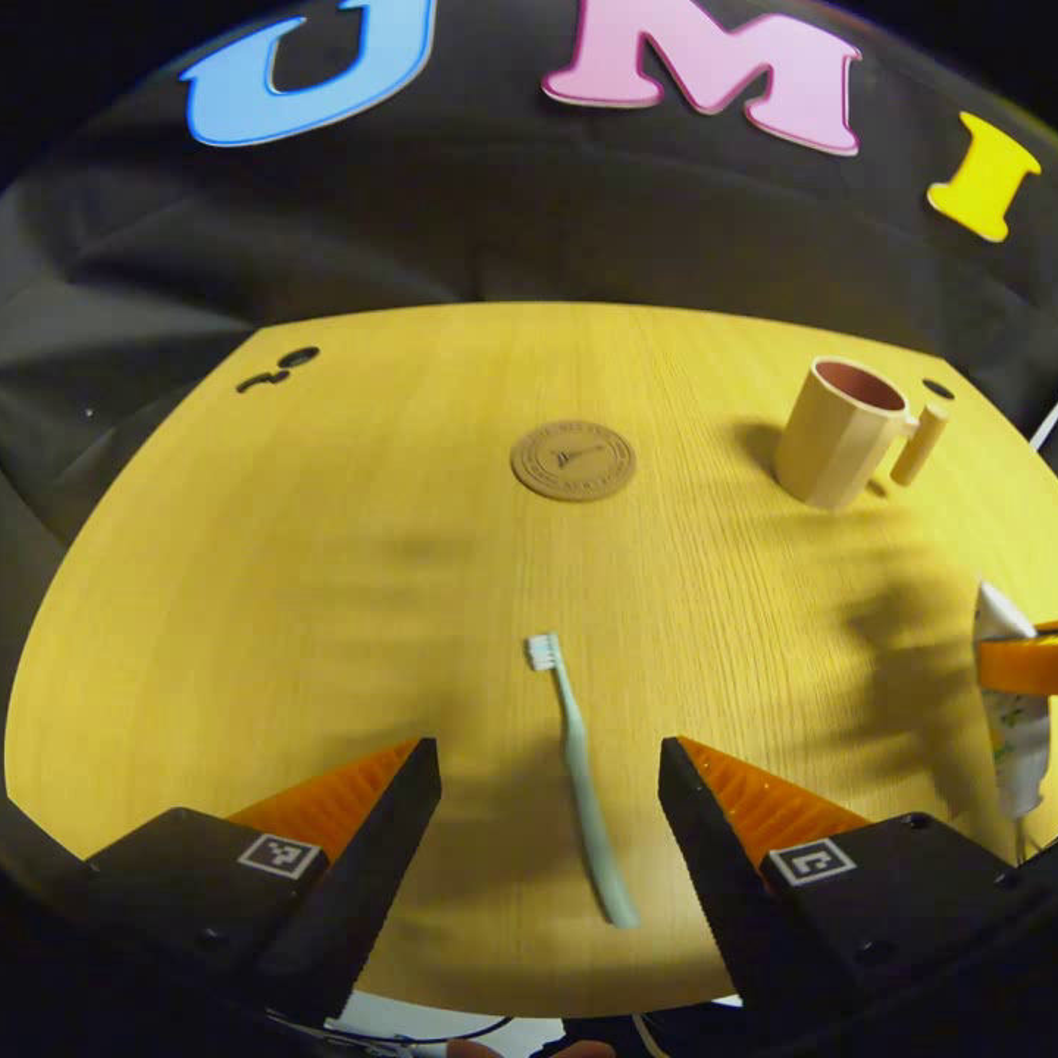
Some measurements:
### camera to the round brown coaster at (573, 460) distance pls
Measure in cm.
about 36.9 cm

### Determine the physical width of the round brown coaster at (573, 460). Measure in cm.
about 10.1 cm

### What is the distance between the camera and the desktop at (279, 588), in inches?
about 11.3 in

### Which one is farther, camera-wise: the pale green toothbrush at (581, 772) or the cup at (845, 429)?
the cup

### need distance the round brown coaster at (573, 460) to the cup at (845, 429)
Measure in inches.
about 8.3 in

